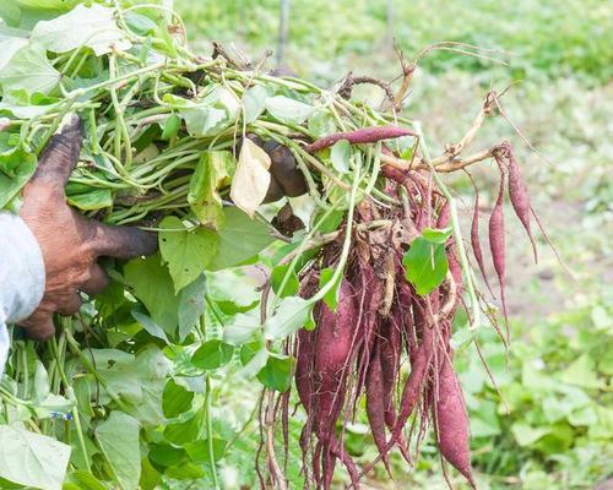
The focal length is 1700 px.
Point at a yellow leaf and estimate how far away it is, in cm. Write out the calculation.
Position in the image: (250, 178)
Opposite edges: (247, 213), (254, 143)
Size in the image = sqrt((254 - 247)^2 + (213 - 143)^2) = 70 px
Actual size: about 6.3 cm
Depth = focal length * actual size / size in the image = 1700 * 6.3 / 70 = 153.0 cm
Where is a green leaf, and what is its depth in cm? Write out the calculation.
Position in the image: (81, 31)
Opposite edges: (32, 32), (120, 31)
Size in the image = sqrt((120 - 32)^2 + (32 - 31)^2) = 88 px
Actual size: about 8.1 cm
Depth = focal length * actual size / size in the image = 1700 * 8.1 / 88 = 156.5 cm
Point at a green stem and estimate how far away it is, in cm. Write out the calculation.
Position in the image: (455, 229)
Opposite edges: (418, 121), (479, 325)
Size in the image = sqrt((479 - 418)^2 + (325 - 121)^2) = 213 px
Actual size: about 18.6 cm
Depth = focal length * actual size / size in the image = 1700 * 18.6 / 213 = 148.5 cm
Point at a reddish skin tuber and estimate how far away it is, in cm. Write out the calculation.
Position in the image: (499, 248)
Opposite edges: (500, 175), (506, 342)
Size in the image = sqrt((506 - 500)^2 + (342 - 175)^2) = 167 px
Actual size: about 15.2 cm
Depth = focal length * actual size / size in the image = 1700 * 15.2 / 167 = 154.7 cm
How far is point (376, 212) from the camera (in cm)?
155.1
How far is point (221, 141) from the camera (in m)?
1.566
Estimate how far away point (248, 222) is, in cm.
161.5
